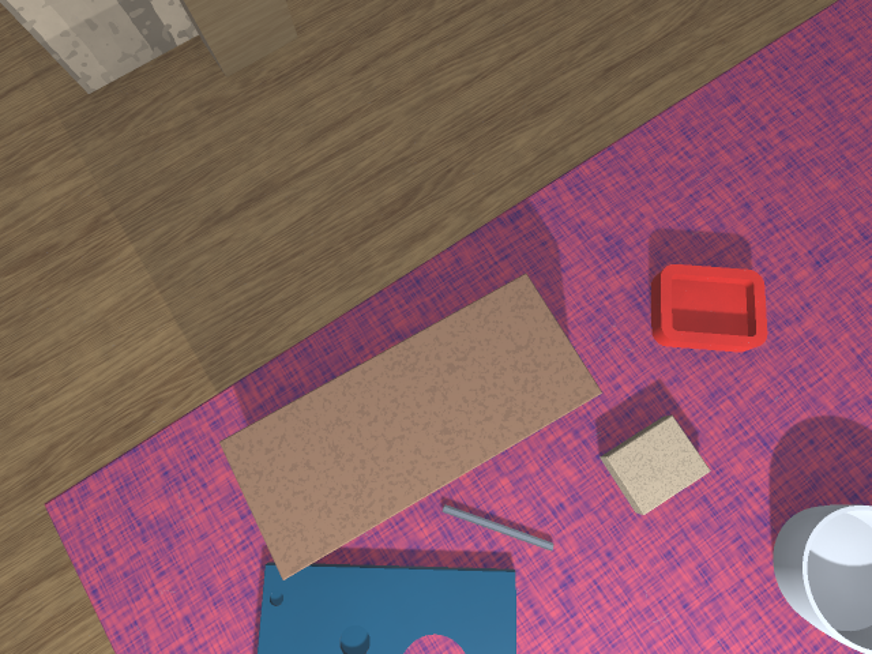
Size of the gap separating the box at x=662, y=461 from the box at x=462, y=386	4 cm
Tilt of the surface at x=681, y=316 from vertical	90 degrees
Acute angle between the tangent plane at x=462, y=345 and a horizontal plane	0 degrees
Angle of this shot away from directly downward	14 degrees
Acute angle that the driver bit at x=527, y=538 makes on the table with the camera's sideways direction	19 degrees
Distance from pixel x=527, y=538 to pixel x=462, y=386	13 cm
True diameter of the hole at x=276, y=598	1 cm
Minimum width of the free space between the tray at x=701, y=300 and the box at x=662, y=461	6 cm
